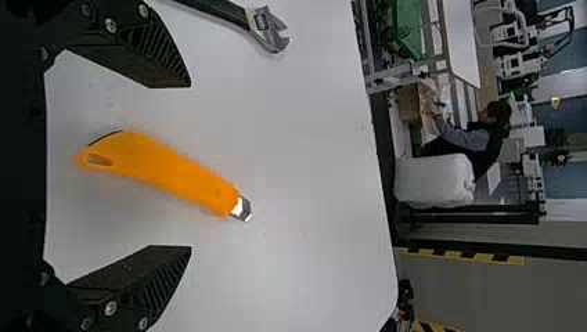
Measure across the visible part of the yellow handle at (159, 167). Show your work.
Actual size ~ 12.0 cm
Edges: (92, 144), (238, 195)
Apparent size = sqrt((238 - 92)**2 + (195 - 144)**2) = 155 px
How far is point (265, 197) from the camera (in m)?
0.32
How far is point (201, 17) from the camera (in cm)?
27.8
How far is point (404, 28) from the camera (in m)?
2.25
